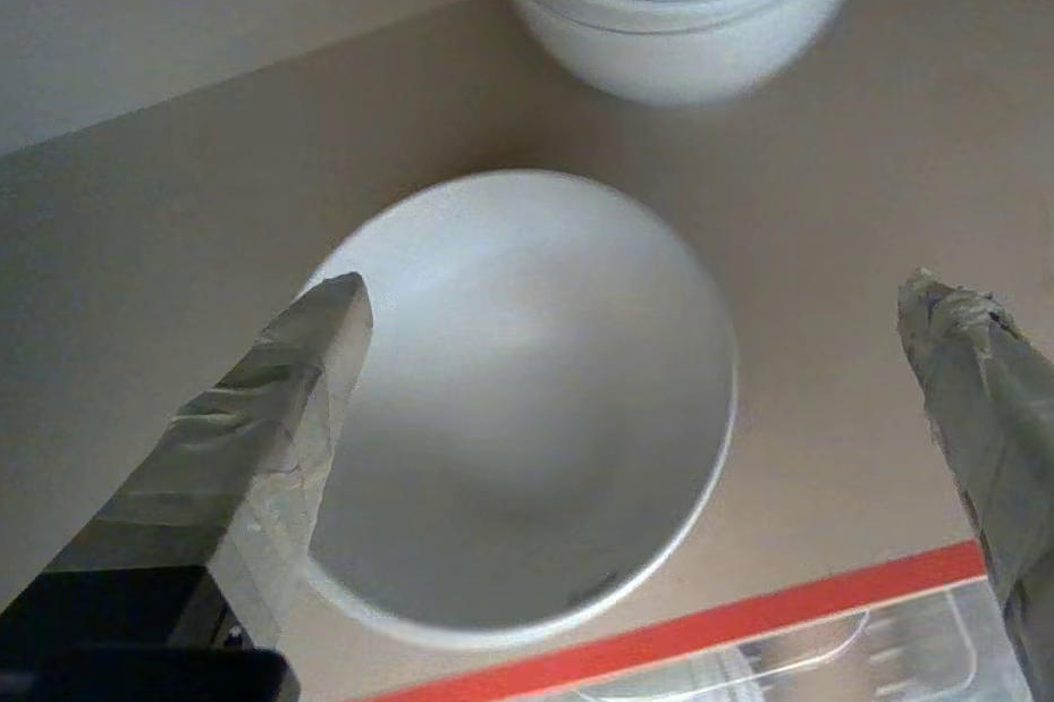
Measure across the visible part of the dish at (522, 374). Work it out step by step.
Actual span ≈ 11.7 cm
Edge pixels: (521, 644), (524, 170)
Span in the image = √((524 − 521)² + (644 − 170)²) = 474 px
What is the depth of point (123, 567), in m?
0.074
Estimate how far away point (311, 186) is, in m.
0.284
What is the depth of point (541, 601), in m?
0.164
